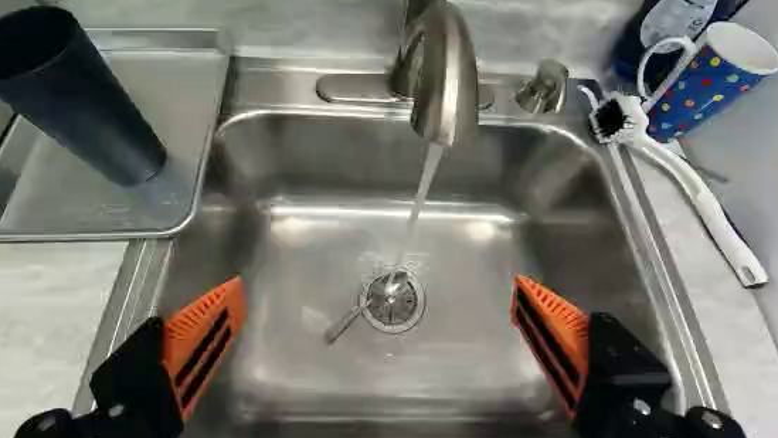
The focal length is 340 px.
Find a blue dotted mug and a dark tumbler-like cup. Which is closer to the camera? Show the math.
Blue dotted mug: at (731, 57), depth: about 36.7 cm
Dark tumbler-like cup: at (31, 57), depth: about 29.9 cm
Compare the depths: 29.9 < 36.7
Closer: dark tumbler-like cup
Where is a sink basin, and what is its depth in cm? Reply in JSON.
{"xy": [438, 413], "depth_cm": 48.5}
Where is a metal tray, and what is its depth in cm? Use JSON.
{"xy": [38, 193], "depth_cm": 38.1}
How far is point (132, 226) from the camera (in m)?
0.365
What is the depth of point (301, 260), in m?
0.583
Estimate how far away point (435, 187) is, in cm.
60.7
